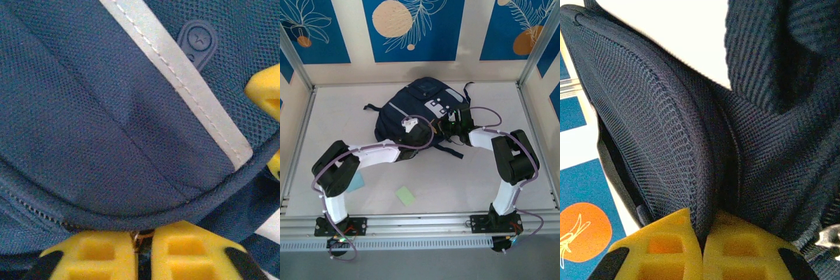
Tell me the distance between the camera and the surface at (x=713, y=228). Answer in inches. Just the number. Answer: 2.9
Of the two, the surface at (x=633, y=229) and the surface at (x=710, y=263), which one is farther back? Answer: surface at (x=633, y=229)
What's the distance to the surface at (x=576, y=84) from the camera position in inches? Just the number. Answer: 27.6
Estimate, in the real 3D scene, the distance from the surface at (x=710, y=263) to the surface at (x=698, y=221). Answer in inches. Just the number. Answer: 0.7
What's the distance from my viewpoint to the surface at (x=698, y=221) in inches? Just the number. Answer: 2.9
